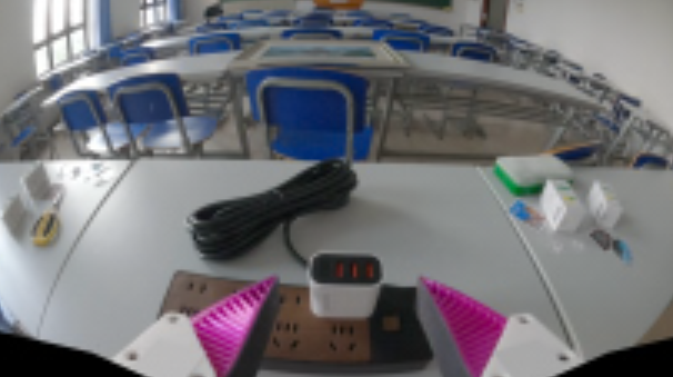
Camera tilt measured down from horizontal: 38°
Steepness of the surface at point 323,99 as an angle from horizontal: 83°
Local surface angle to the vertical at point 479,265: 90°
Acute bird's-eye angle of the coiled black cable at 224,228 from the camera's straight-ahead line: 56°
